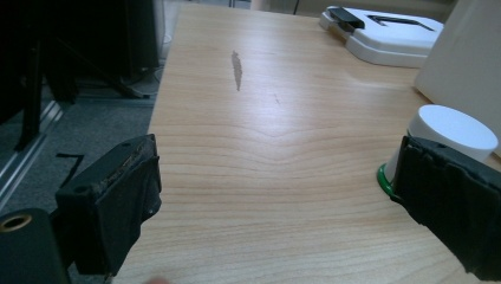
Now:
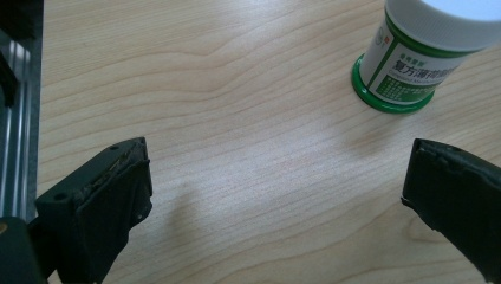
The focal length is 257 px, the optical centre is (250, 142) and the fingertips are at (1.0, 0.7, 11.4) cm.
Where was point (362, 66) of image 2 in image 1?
[385, 171]
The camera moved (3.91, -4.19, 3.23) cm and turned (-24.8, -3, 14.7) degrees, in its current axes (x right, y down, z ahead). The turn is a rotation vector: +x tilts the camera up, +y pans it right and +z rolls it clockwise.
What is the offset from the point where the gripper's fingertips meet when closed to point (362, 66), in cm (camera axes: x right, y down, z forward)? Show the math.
In image 1: (385, 171)
Lens distortion: small
Without the rotation = (385, 171) rotated by (24.8, 3, -14.7) degrees = (402, 14)
Shift in y = 14 - 66 = -52 px
Pixels from centre = 14 - 142 = -128 px
Depth = (focal length * move down - pixels from centre * move ahead) / shift = (257 * (-4.19) - (-128) * 3.23) / (-52) = (-1076.83 - (-413.44)) / (-52) = -663.39 / (-52) = 12.8 cm
Right of the camera = (x - centre x) * depth / focal length = (362 - 250) * 12.8 / 257 = 5.6 cm
Down from the camera = (y - centre y) * depth / focal length = (66 - 142) * 12.8 / 257 = -3.8 cm
Offset = (right, down, depth) - fingertips = (5.6, -3.8, 12.8) - (1.0, 0.7, 11.4) = (4.6, -4.5, 1.4) cm
If I closed now, would that point be between the fingertips? no
